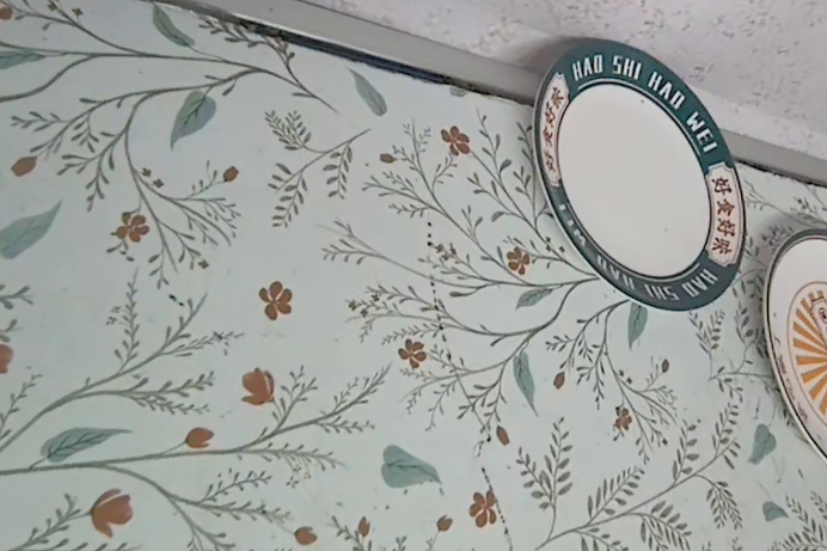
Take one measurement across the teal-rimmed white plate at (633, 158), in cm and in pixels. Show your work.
True size ≈ 18.3 cm
Edge pixels: (563, 54), (716, 296)
Apparent size = √((716 - 563)² + (296 - 54)²) = 286 px
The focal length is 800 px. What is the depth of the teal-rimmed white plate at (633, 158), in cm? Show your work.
Distance = focal length · true size / apparent size = 800 · 18.3 / 286 = 51.2 cm
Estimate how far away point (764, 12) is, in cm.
54.4
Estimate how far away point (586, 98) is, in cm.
54.1
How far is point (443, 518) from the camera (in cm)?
39.3
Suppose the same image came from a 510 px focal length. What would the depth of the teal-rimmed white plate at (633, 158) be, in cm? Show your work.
Distance = focal length · true size / apparent size = 510 · 18.3 / 286 = 32.6 cm
